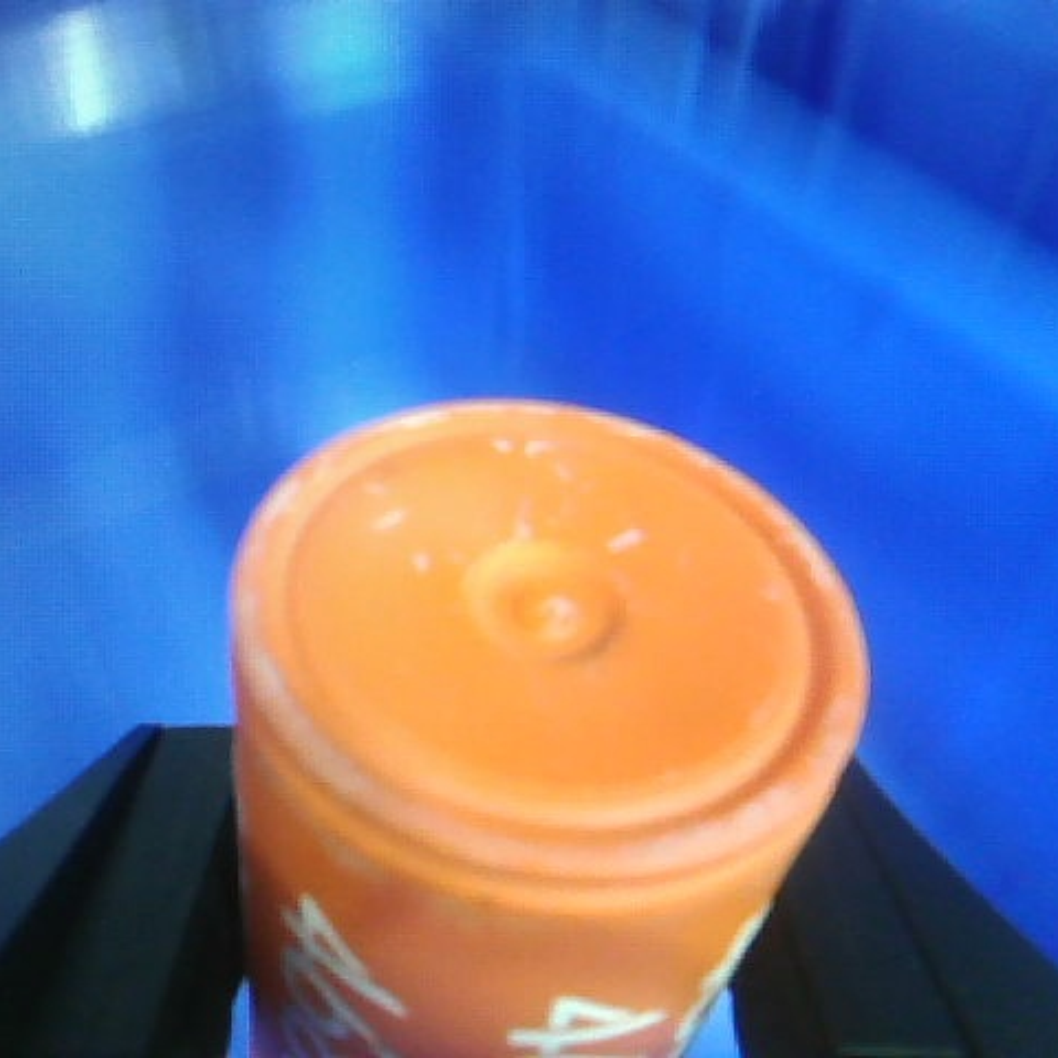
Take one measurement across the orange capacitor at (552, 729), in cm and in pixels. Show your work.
Real size ≈ 4.5 cm
Endpoints: (236, 729), (860, 729)
Size in the image = 860 − 236 = 624 px
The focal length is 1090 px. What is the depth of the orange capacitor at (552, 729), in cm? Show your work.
Distance = focal length × real size / size in the image = 1090 × 4.5 / 624 = 7.9 cm
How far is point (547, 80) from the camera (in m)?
0.38
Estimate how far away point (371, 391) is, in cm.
46.3
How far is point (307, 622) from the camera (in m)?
0.08
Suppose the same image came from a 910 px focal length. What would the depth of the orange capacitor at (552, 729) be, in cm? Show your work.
Distance = focal length × real size / size in the image = 910 × 4.5 / 624 = 6.6 cm
